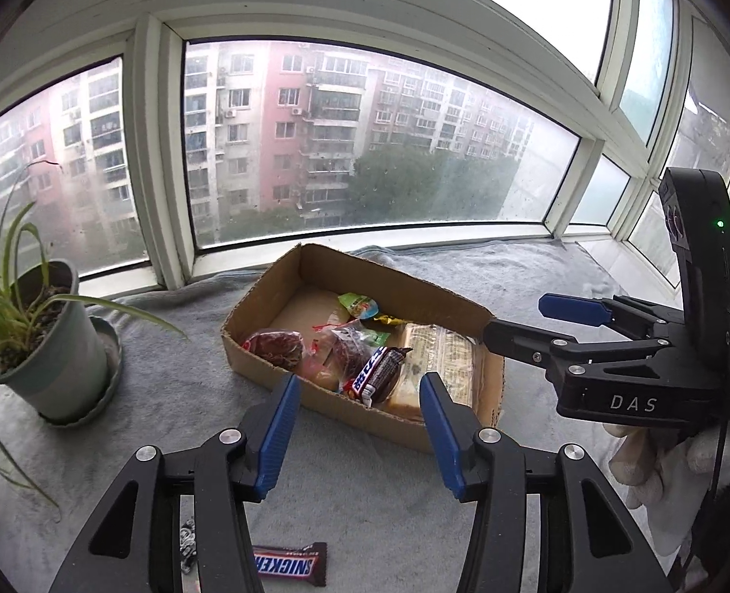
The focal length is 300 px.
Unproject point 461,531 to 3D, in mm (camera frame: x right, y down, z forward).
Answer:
(88, 210, 194)

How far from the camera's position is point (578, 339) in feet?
1.358

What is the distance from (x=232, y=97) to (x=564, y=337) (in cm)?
36.8

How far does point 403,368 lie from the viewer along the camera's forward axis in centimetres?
27.3

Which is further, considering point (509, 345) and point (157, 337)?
point (157, 337)

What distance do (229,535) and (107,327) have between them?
355 millimetres

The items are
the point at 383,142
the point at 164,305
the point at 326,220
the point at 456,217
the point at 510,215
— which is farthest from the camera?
the point at 510,215

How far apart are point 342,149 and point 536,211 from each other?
57.6cm

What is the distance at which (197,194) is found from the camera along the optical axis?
0.313 metres

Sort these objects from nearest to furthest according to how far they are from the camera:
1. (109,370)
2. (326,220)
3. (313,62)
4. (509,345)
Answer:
(509,345), (109,370), (313,62), (326,220)

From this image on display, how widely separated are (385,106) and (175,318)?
0.385m

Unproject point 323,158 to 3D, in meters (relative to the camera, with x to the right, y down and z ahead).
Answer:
(-0.055, -0.185, 0.364)

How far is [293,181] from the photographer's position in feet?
1.211

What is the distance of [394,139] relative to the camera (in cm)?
38.6

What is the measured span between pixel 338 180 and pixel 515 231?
0.460 m

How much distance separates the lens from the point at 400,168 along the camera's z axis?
42.7 centimetres

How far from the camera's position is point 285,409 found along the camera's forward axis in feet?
0.294

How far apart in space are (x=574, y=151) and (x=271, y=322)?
2.629ft

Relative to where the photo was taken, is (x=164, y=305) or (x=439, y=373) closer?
(x=439, y=373)

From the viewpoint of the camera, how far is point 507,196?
0.578 meters

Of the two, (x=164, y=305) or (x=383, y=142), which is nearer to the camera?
(x=164, y=305)

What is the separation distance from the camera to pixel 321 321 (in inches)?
13.50

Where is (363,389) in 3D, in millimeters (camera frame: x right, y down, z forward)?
(-1, 83, 257)
